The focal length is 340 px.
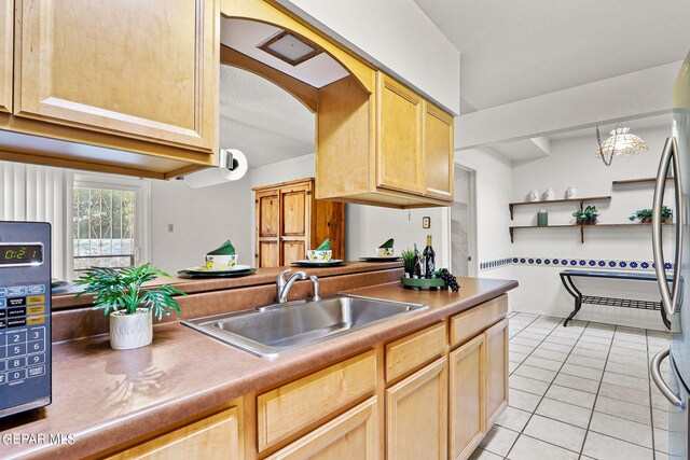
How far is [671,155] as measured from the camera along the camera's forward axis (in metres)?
1.13

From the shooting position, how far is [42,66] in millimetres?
752

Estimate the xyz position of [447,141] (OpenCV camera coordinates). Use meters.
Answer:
(0.70, -0.60, 2.30)

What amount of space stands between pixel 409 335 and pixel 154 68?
1.18 m

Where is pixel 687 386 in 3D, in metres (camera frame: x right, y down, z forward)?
(1.02, 0.47, 1.01)

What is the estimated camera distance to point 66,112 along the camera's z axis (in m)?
0.78

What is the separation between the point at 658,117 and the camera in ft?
11.7

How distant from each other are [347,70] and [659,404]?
117 inches

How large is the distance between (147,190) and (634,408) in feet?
17.9

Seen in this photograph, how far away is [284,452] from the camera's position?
835 mm

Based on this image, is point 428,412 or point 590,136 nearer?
point 428,412

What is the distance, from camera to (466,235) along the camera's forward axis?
4.49 m

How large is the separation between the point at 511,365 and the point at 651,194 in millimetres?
2938

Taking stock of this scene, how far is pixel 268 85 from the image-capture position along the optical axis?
2807 mm

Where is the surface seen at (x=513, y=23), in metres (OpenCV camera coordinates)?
(1.01, -1.23, 2.02)

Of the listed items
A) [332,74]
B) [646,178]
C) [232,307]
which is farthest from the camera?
[646,178]

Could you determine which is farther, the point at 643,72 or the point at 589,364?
the point at 589,364

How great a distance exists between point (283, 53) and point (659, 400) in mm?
3289

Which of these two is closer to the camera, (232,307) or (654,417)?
(232,307)

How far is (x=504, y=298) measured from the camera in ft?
6.75

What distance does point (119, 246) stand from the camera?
14.3ft

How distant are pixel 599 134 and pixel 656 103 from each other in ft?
6.94

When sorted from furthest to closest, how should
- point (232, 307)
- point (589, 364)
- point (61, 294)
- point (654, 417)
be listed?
point (589, 364), point (654, 417), point (232, 307), point (61, 294)
